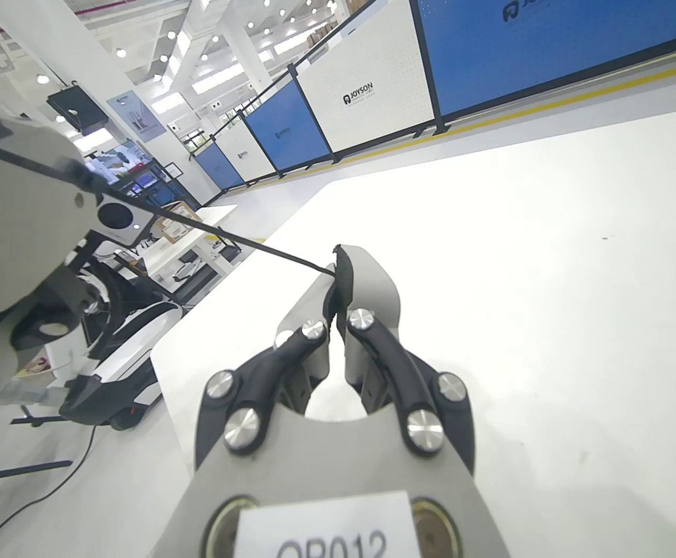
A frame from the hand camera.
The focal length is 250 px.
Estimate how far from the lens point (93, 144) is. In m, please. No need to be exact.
3.79 m
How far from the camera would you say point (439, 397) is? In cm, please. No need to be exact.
6 cm
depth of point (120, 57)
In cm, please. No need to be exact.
421 cm
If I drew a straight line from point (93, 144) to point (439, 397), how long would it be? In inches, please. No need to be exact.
231 in
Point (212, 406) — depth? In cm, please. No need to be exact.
6 cm
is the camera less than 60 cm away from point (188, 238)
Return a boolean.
false
